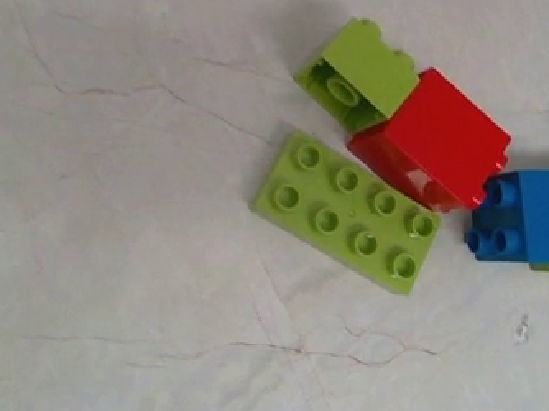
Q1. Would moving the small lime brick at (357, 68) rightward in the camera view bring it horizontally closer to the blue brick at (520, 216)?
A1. Yes.

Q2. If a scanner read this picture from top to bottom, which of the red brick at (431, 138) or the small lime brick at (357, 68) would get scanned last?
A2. The red brick.

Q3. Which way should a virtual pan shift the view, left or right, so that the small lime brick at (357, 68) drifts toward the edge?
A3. Left.

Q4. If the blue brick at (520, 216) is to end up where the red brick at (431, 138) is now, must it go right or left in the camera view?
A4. Left.

